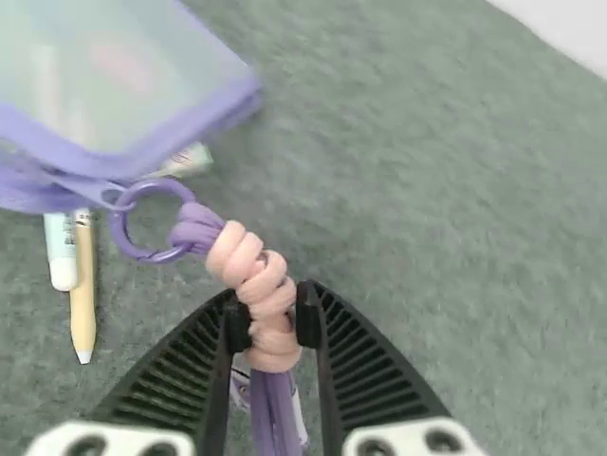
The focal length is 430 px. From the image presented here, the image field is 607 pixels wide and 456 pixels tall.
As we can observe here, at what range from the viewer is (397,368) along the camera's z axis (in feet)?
0.31

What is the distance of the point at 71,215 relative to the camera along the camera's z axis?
0.23m

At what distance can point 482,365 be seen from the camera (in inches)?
12.54

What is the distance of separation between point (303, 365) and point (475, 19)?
0.43 m

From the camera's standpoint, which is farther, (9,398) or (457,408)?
(457,408)

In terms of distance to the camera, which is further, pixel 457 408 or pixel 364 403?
pixel 457 408

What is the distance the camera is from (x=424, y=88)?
404mm

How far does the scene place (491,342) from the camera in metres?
0.33

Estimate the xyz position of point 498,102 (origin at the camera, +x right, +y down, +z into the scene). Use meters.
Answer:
(0.193, -0.131, 0.447)

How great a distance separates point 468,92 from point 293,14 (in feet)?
0.62

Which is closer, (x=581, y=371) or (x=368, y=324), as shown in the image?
(x=368, y=324)

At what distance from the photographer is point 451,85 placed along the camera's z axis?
42.4 cm

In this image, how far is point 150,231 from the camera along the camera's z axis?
24.9 cm

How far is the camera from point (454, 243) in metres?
0.35

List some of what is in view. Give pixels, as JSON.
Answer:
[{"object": "purple ring", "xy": [143, 221]}, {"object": "pull cord", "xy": [251, 275]}]

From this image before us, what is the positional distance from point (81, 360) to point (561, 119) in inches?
20.41

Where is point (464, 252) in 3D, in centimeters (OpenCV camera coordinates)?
(12.4, 1.9, 35.2)

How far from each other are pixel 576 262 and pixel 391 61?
0.26 meters
